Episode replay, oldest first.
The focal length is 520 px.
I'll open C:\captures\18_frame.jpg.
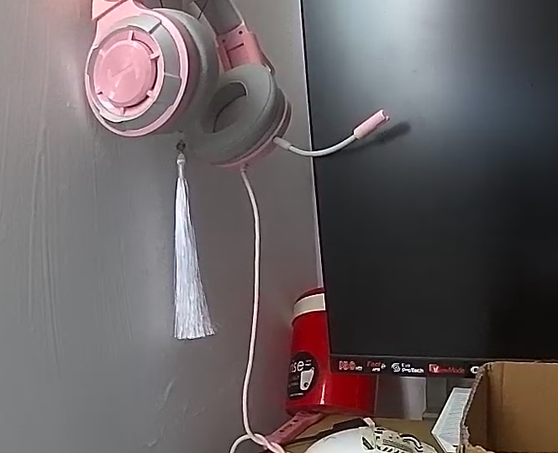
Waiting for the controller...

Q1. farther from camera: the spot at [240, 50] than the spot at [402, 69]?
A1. yes

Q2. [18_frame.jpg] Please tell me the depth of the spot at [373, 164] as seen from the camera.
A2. 39.7 centimeters

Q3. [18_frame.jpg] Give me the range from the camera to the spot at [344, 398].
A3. 53.0 centimeters

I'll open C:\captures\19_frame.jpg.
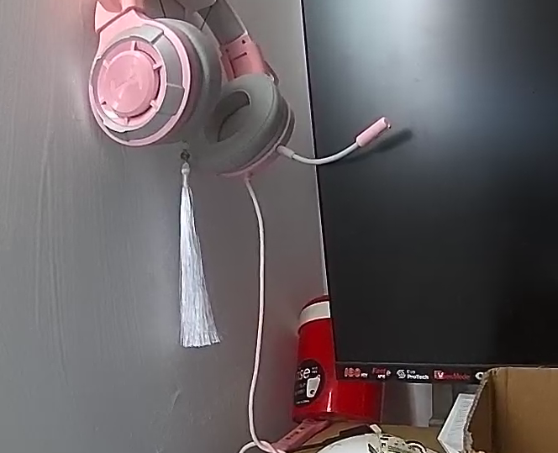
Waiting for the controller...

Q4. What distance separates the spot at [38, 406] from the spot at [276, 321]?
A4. 30.3 centimeters

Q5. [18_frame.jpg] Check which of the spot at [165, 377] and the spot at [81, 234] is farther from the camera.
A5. the spot at [165, 377]

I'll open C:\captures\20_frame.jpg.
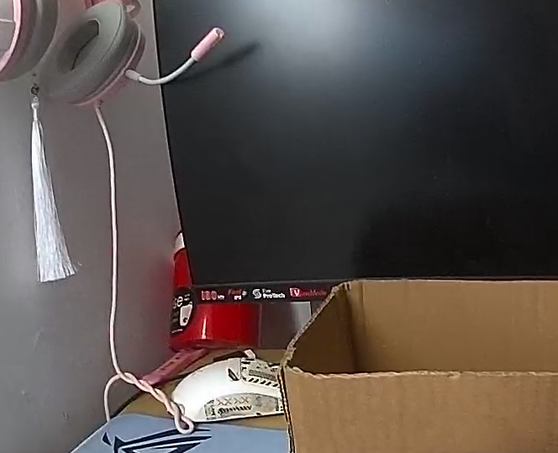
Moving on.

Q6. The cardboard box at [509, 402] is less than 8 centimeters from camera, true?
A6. no

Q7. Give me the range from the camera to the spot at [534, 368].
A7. 32.9 centimeters

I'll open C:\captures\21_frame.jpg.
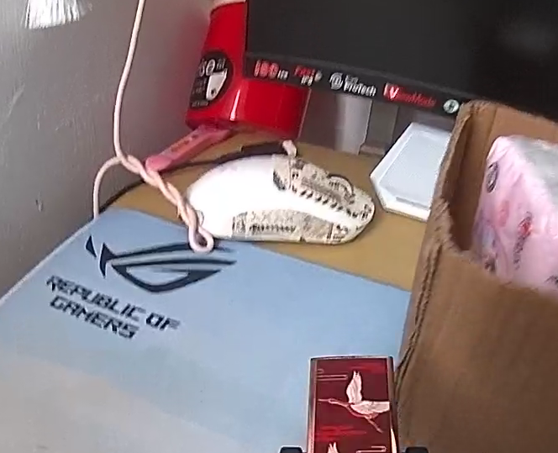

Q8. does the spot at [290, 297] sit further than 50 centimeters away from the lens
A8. no

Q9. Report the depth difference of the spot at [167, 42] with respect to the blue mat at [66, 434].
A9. 21.0 centimeters

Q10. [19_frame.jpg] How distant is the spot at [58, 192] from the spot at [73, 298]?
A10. 7.5 centimeters

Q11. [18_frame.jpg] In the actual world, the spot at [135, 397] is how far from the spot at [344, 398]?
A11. 24.1 centimeters

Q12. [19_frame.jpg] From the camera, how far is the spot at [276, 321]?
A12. 56.2 centimeters

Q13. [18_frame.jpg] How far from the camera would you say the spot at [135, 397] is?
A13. 38.6 centimeters

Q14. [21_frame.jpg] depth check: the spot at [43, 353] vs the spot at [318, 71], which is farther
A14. the spot at [318, 71]

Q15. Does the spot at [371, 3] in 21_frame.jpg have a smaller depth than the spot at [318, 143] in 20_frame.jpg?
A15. yes

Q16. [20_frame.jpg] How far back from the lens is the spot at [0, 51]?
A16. 30.0 centimeters

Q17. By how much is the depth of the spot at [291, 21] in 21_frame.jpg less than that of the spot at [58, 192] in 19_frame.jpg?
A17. 6.0 centimeters

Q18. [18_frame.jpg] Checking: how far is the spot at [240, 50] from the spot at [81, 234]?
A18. 24.9 centimeters

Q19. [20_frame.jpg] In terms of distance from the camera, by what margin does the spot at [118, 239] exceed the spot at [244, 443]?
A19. 15.4 centimeters

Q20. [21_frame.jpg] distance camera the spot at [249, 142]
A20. 43.8 centimeters

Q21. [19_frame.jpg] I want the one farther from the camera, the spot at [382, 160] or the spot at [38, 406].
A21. the spot at [382, 160]

